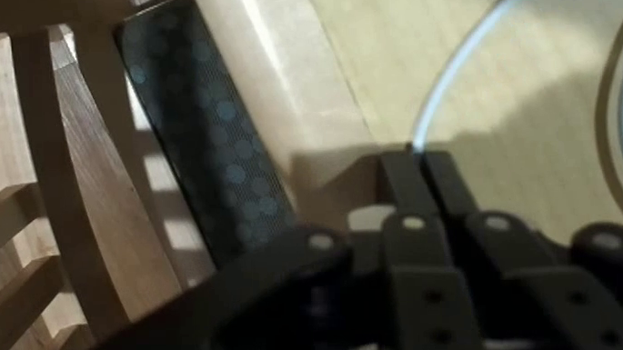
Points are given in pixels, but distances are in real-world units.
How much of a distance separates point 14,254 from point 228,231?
16.4cm

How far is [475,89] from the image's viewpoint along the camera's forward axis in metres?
0.170

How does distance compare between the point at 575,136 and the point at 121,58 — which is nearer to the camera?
the point at 575,136

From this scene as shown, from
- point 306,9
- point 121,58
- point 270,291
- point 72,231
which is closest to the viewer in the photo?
point 270,291

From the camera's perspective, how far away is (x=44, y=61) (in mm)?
392

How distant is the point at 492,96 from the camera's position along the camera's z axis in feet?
0.560

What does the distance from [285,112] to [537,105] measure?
2.57 inches

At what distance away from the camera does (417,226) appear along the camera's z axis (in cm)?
12.8

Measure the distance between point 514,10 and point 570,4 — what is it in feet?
0.048

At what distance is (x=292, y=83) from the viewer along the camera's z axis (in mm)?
166

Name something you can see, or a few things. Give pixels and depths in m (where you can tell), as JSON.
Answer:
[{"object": "chair", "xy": [52, 170], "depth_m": 0.396}, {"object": "thin white cable", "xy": [487, 21]}]

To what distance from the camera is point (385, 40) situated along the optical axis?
0.542ft

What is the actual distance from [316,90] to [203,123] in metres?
0.329

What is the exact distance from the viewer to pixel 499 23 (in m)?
0.167

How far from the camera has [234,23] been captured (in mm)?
165

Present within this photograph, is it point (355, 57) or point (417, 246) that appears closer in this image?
point (417, 246)

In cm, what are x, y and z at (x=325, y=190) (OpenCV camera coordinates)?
(0.4, 0.4, 17.4)

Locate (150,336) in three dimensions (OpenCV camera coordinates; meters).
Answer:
(-0.023, 0.023, 0.096)
